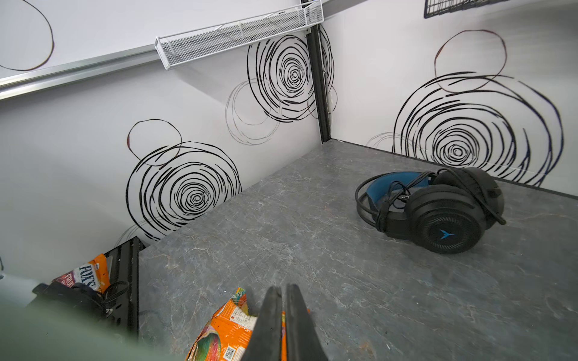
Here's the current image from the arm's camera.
Comparing how far the spot at (115, 292) and the spot at (499, 319) are from the camera, the farther is the spot at (115, 292).
The camera is separated from the spot at (238, 253) by 43.5 centimeters.
Relative to the camera, the spot at (388, 212) sits at a depth of 34.8 centimeters.
From the viewpoint of this photo, the spot at (522, 26) is 35.4 centimeters away.
Seen from the camera, the spot at (485, 109) lies at a depth of 43.4 centimeters.
The spot at (133, 180) has a depth from the camera of 53.2 centimeters.
The vector from the spot at (133, 180) to the spot at (238, 253) has a length of 34.6 centimeters.
